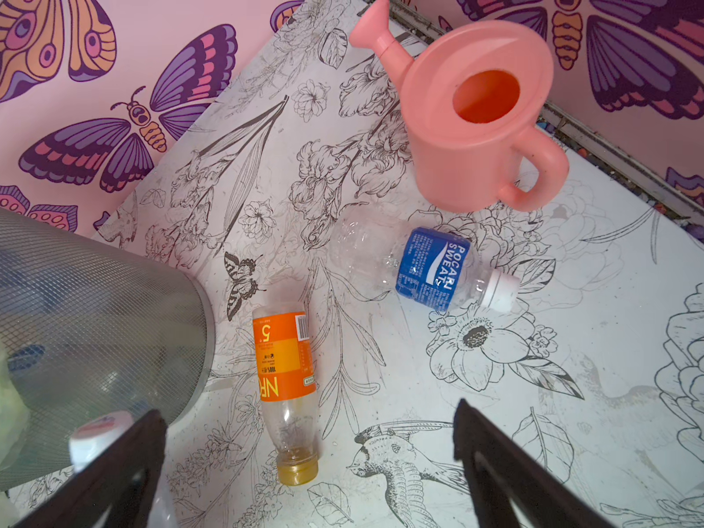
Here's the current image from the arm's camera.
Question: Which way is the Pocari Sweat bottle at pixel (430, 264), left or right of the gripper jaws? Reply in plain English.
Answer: Right, I think.

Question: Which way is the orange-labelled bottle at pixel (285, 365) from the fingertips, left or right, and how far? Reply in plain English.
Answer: It's 0.025 m left.

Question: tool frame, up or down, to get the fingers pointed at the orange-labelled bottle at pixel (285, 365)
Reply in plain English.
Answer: For pointing at the orange-labelled bottle at pixel (285, 365), the required vertical shift in the gripper's own frame is down.

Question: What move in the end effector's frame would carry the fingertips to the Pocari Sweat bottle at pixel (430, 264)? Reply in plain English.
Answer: In gripper coordinates, the offset from the fingertips to the Pocari Sweat bottle at pixel (430, 264) is 0.100 m right, 0.028 m down and 0.160 m forward.

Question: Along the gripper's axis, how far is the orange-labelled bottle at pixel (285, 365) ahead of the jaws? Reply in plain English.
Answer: The orange-labelled bottle at pixel (285, 365) is 0.154 m ahead.

